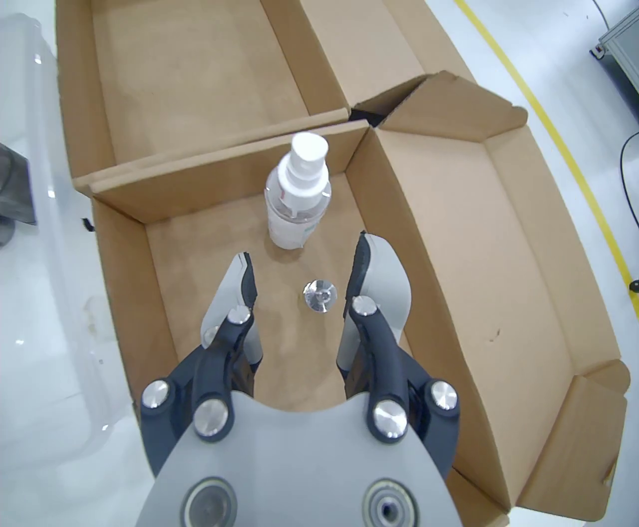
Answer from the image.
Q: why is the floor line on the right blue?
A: It's yellow, not blue.
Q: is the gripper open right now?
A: Yes, the fingers are apart.
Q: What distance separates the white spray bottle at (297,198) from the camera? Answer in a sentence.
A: The camera is 12.3 cm from the white spray bottle at (297,198).
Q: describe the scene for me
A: A two-fingered gripper reaches over an open cardboard box holding a clear bottle with a white top and a small shiny round metal object. Another open cardboard box sits behind it, and a clear plastic bin is on the left. The floor is pale, with a yellow line running along the right side.
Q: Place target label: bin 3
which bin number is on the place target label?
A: The label says bin 3.
